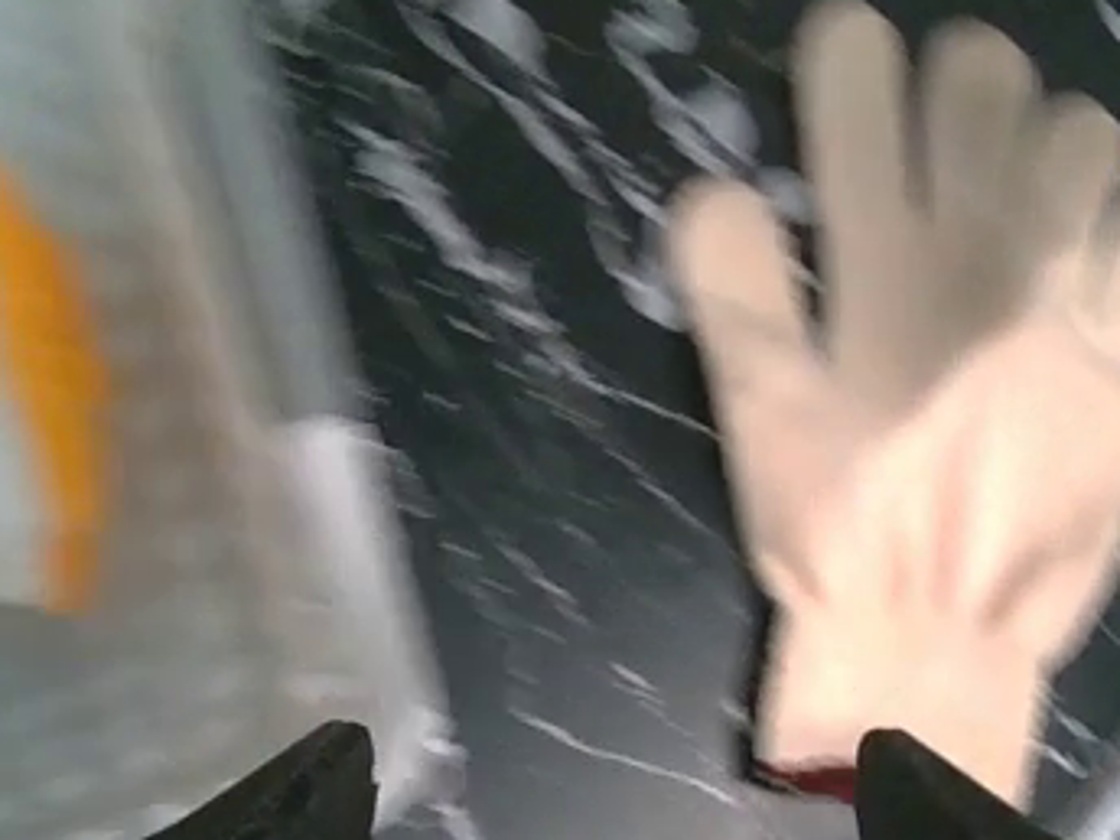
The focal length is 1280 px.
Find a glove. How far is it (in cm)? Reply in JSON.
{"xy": [939, 460], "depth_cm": 33.9}
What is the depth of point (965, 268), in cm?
35.1
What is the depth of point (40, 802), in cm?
26.4
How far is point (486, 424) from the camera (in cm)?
30.3
